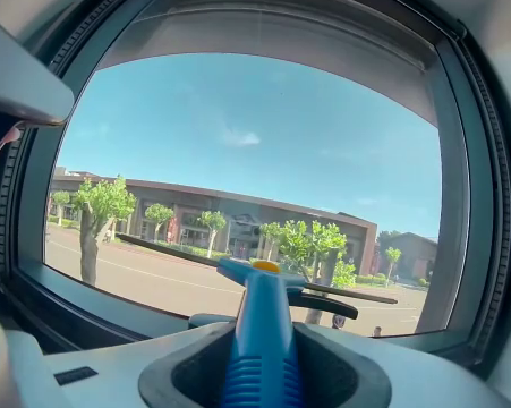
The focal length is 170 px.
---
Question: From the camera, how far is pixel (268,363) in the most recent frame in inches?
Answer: Around 2.2 in

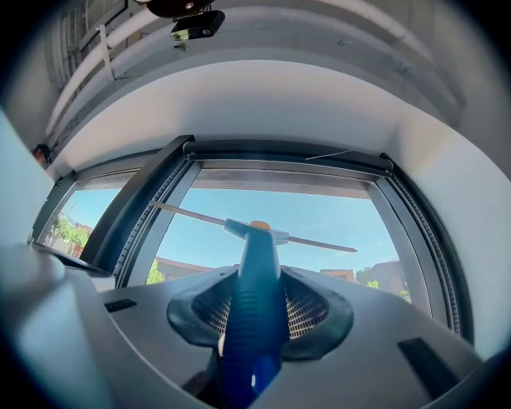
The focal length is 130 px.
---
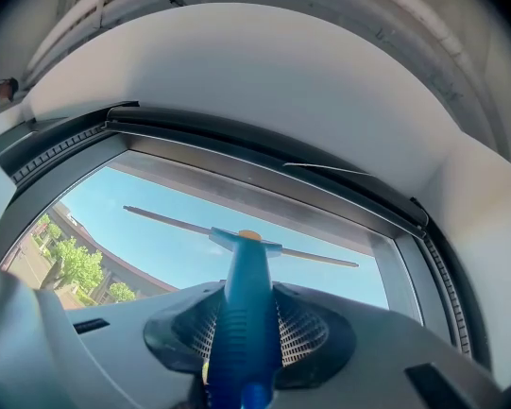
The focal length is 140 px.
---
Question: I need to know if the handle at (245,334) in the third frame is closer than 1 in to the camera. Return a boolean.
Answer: False

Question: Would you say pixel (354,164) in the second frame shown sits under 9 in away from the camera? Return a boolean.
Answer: False

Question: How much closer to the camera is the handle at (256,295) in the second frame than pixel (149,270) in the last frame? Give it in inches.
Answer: 5.5 in

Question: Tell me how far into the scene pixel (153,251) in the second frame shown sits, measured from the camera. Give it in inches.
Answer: Around 9.5 in

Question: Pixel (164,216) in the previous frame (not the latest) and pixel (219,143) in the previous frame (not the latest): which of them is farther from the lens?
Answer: Pixel (219,143) in the previous frame (not the latest)

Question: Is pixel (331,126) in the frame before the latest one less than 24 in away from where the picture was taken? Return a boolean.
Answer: True

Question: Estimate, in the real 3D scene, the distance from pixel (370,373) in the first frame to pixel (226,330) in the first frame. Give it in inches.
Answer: Around 2.8 in

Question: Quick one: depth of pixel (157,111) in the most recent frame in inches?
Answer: Around 8.4 in

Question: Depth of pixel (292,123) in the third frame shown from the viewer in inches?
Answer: Around 11.3 in

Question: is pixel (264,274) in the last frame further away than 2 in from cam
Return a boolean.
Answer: True

